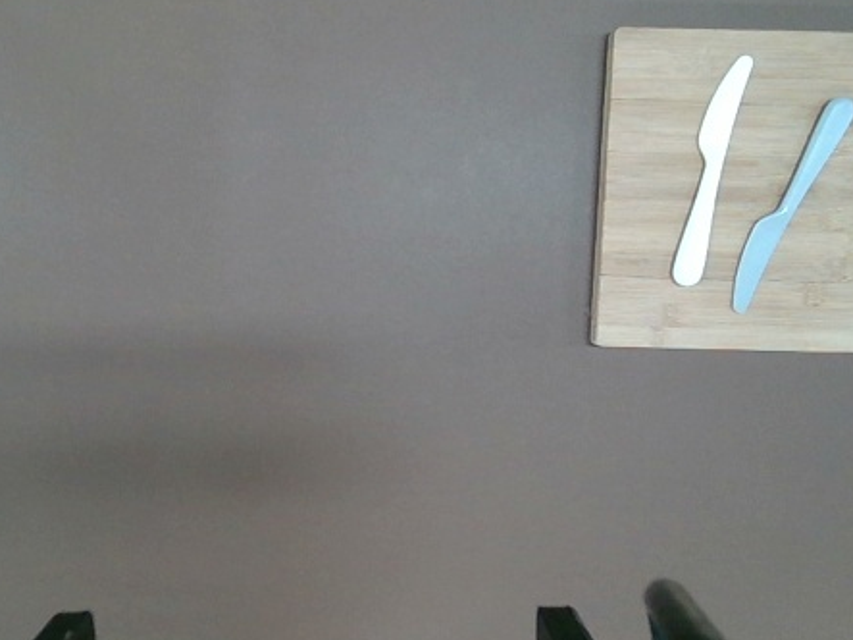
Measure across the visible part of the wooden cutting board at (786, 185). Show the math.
Real span ~ 23.6 cm
Edges: (783, 350), (790, 34)
Span in the image = sqrt((790 - 783)**2 + (350 - 34)**2) = 316 px
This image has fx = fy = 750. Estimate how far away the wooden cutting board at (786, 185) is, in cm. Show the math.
Distance from the camera = focal length * real span / span in the image = 750 * 23.6 / 316 = 56.0 cm
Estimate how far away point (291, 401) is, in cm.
59.7
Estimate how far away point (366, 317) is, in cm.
58.8
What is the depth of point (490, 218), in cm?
57.8
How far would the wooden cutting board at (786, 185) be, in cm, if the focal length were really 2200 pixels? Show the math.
Distance from the camera = focal length * real span / span in the image = 2200 * 23.6 / 316 = 164.3 cm
